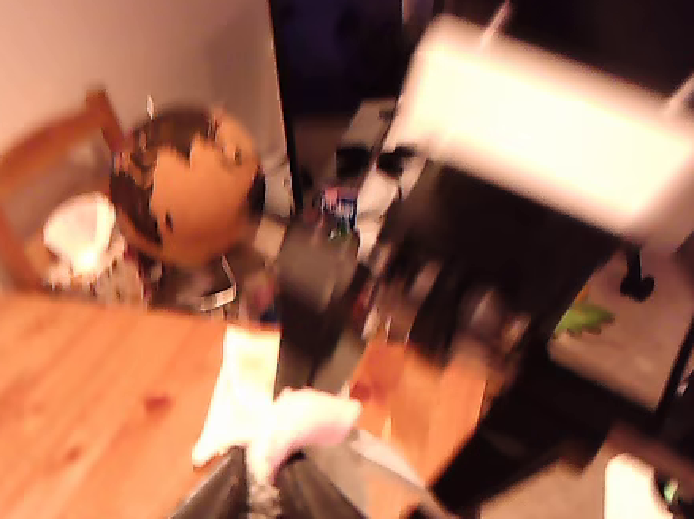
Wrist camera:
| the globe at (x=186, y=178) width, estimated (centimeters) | 23.2 |
